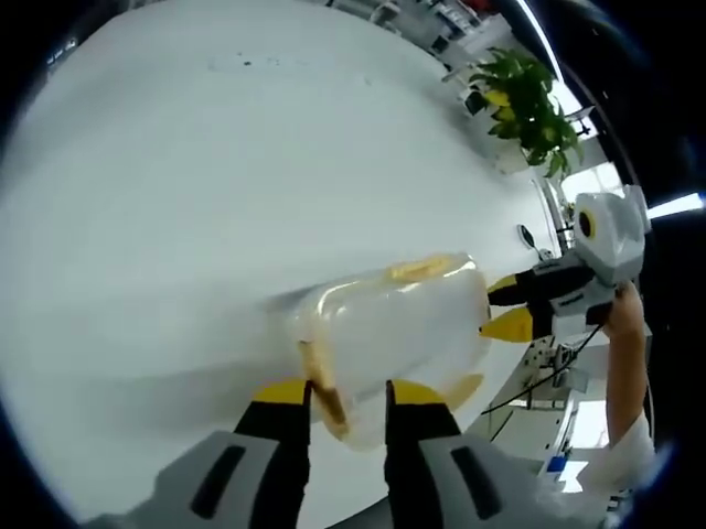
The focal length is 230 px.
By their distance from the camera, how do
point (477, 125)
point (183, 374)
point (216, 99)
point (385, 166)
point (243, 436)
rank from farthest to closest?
point (477, 125)
point (385, 166)
point (216, 99)
point (183, 374)
point (243, 436)

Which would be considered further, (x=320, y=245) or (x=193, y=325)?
(x=320, y=245)

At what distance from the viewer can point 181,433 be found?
11.1cm

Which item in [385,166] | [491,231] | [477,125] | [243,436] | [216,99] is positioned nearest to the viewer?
[243,436]

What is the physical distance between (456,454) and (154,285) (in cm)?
19.7

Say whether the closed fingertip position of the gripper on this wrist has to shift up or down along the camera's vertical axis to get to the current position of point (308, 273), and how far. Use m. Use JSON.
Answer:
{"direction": "up", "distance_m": 0.050}

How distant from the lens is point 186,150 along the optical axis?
15.1 cm

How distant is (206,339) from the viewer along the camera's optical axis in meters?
0.142

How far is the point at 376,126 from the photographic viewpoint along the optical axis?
282 millimetres

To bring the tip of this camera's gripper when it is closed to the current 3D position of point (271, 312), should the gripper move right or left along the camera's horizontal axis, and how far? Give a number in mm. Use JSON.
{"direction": "left", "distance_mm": 57}

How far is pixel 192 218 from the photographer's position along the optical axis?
150 mm

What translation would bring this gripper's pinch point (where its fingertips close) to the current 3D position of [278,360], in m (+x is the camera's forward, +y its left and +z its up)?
(0.042, 0.052, -0.018)

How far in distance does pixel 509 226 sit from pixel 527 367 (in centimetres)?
302.3

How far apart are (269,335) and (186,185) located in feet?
0.470

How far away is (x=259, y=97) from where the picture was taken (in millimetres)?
197

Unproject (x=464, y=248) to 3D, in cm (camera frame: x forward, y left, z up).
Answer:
(32.8, -18.0, 3.9)

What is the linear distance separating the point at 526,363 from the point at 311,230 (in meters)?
3.416

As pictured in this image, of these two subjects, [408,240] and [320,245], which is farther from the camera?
[408,240]

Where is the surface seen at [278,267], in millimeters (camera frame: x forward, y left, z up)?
(182, 56, 5)

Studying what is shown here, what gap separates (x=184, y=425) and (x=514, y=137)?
734mm

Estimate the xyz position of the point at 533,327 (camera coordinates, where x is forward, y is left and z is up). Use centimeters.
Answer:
(13.8, -14.7, -4.3)

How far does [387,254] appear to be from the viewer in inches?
9.49

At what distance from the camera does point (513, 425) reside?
1545 millimetres

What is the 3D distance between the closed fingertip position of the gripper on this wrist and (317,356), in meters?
0.027

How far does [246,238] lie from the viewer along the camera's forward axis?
171 mm

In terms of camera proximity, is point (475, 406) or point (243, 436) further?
point (475, 406)

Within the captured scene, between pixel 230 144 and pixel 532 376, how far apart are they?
12.108 feet
